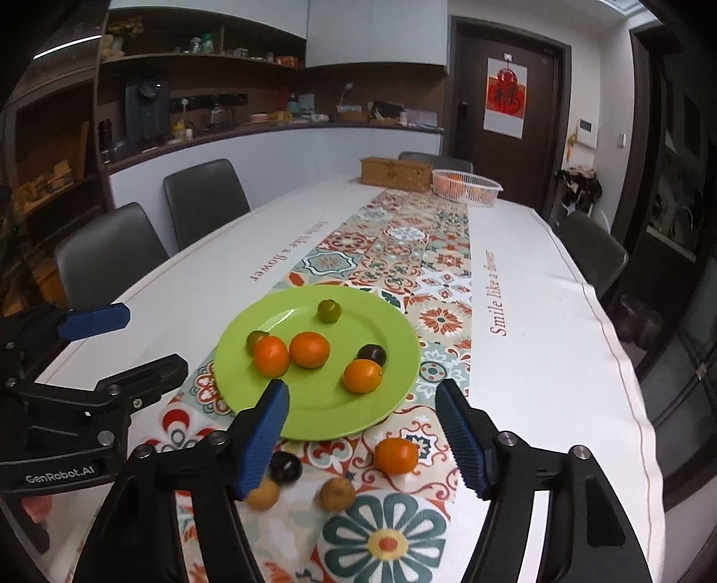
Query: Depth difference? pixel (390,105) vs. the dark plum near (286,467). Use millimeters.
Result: Pixel (390,105) is farther by 1517 millimetres.
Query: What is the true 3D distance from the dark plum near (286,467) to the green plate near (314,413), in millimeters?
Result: Estimated: 60 millimetres.
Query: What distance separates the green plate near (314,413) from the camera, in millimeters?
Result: 230 millimetres.
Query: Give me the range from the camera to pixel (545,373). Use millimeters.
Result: 283 millimetres from the camera.
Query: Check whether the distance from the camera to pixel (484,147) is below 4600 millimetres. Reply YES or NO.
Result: YES
